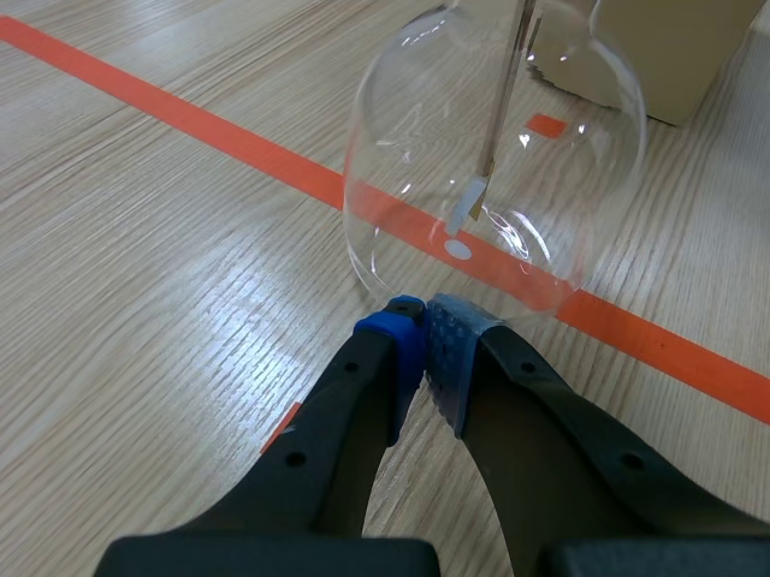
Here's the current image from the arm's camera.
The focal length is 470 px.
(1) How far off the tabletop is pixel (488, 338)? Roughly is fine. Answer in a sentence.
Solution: Pixel (488, 338) is 49 millimeters above the tabletop.
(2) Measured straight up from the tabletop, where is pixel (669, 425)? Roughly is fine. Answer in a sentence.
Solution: Relative to the tabletop, the height of pixel (669, 425) is 0 millimeters.
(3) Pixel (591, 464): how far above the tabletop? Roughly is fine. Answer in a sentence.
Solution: Relative to the tabletop, the height of pixel (591, 464) is 73 millimeters.
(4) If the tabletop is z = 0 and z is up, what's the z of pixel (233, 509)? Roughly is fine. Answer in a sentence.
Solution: Measured up from the tabletop, pixel (233, 509) is at 74 millimeters.
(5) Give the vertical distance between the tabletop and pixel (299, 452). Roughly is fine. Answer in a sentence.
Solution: Measured up from the tabletop, pixel (299, 452) is at 67 millimeters.
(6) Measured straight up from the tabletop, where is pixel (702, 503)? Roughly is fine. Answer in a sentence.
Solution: Measured up from the tabletop, pixel (702, 503) is at 79 millimeters.
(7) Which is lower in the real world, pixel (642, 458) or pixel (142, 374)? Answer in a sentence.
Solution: Of pixel (642, 458) and pixel (142, 374), pixel (142, 374) is lower.
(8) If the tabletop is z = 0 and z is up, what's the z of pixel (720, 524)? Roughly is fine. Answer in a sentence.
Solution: Measured up from the tabletop, pixel (720, 524) is at 81 millimeters.
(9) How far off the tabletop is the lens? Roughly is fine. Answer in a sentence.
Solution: The lens's height over the tabletop is 151 millimeters.
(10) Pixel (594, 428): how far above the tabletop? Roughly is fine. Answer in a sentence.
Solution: Pixel (594, 428) is 69 millimeters above the tabletop.
